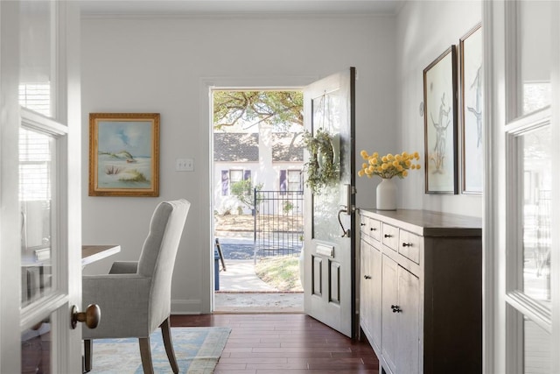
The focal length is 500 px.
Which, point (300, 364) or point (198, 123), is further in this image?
point (198, 123)

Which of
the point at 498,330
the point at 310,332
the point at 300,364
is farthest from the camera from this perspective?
the point at 310,332

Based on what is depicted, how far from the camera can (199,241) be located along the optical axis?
4.49m

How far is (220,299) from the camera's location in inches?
204

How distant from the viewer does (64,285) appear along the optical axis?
101 centimetres

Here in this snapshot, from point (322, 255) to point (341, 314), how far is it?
0.54 meters

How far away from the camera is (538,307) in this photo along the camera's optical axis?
86 centimetres

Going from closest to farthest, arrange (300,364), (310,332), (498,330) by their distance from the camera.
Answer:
1. (498,330)
2. (300,364)
3. (310,332)

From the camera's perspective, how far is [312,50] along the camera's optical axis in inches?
176

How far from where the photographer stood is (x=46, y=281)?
918 mm

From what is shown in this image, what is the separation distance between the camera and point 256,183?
13.6 meters

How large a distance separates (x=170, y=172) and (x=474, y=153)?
2738mm

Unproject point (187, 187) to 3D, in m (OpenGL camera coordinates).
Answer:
(-0.83, 0.00, -4.48)

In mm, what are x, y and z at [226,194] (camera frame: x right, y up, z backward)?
(-1461, -214, -13531)

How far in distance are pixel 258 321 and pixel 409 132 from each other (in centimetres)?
200

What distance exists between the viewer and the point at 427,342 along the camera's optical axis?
5.98 ft

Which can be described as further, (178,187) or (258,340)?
(178,187)

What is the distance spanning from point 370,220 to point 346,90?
1.12 m

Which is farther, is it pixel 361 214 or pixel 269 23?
pixel 269 23

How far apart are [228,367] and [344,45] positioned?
289cm

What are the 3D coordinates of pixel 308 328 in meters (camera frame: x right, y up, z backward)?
(0.23, -1.13, -3.99)

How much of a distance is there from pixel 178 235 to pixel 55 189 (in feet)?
6.64

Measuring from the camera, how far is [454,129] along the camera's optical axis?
290 cm
